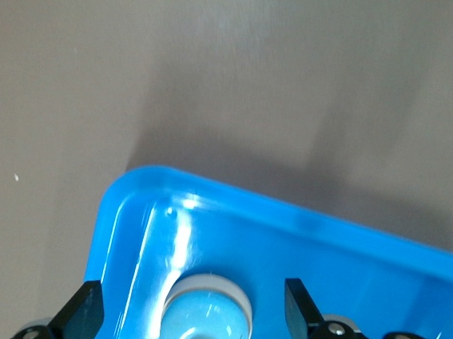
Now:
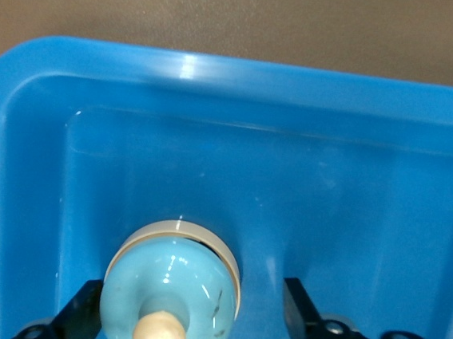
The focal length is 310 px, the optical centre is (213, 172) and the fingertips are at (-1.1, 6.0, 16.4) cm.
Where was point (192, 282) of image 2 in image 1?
[222, 324]
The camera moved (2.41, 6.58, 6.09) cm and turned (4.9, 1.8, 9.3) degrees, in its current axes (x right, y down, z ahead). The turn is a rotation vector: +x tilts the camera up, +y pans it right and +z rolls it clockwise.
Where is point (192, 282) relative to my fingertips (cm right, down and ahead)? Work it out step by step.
Same point in image 1: (222, 324)
Lens distortion: small
With the camera's turn undone = (222, 324) rotated by (-4.9, -1.8, -9.3) degrees = (240, 355)
Disparity in y = 355 - 282 = 73 px
Pixels from centre = 355 - 172 = 183 px
Depth = (focal length · move down - pixels from centre · move ahead) / disparity = (310 · 6.58 - 183 · 6.09) / 73 = (2039.8 - 1114.47) / 73 = 925.33 / 73 = 12.7 cm
Right of the camera = (x - centre x) · depth / focal length = (192 - 213) · 12.7 / 310 = -0.9 cm
Down from the camera = (y - centre y) · depth / focal length = (282 - 172) · 12.7 / 310 = 4.5 cm
From the fingertips = (right, down, depth) - fingertips = (-0.9, 4.5, 12.7) - (-1.1, 6.0, 16.4) = (0.2, -1.5, -3.7) cm
Is that point where the fingertips would close? no
